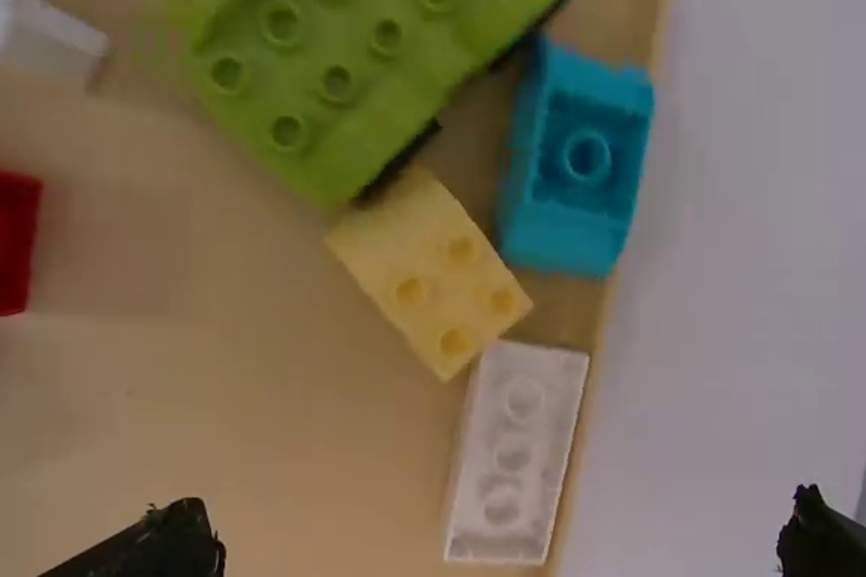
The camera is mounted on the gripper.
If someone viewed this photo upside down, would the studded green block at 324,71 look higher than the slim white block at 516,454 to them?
no
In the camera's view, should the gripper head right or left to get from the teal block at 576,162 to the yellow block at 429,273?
left
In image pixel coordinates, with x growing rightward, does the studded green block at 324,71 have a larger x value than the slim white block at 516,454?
no
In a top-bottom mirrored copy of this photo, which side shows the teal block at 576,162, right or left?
right
